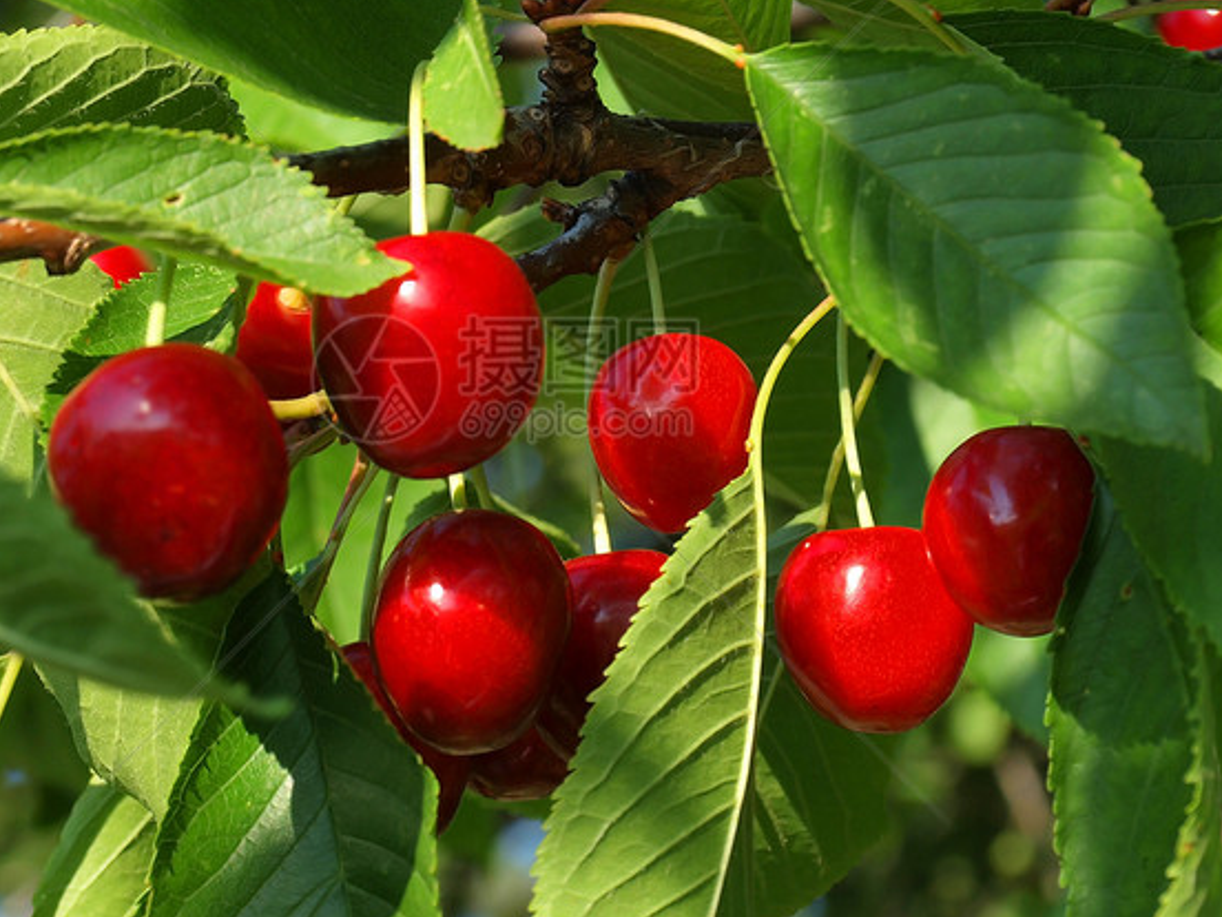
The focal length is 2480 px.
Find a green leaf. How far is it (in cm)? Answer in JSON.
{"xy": [674, 811], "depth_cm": 25.1}
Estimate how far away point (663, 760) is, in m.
0.251
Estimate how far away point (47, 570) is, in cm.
19.4
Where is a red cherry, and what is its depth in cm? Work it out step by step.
Location: (171, 468)
Opposite edges: (120, 355), (226, 585)
Size in the image = sqrt((226 - 120)^2 + (585 - 355)^2) = 253 px
True size ≈ 2.2 cm
Depth = focal length * true size / size in the image = 2480 * 2.2 / 253 = 21.6 cm
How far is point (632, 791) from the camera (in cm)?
24.9
